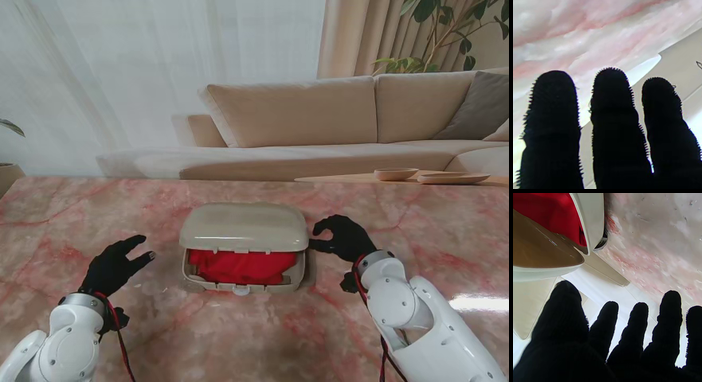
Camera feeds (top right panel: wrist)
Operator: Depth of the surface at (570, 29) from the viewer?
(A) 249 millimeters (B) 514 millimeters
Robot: A
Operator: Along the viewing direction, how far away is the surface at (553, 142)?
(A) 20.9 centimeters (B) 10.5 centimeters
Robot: B
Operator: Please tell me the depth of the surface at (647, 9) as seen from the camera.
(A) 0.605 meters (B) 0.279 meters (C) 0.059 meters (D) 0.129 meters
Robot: B
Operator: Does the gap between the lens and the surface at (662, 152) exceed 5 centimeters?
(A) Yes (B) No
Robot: A
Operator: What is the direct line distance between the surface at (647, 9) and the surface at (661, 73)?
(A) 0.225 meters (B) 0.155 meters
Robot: B
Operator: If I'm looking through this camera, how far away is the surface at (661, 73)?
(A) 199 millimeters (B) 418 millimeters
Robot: B
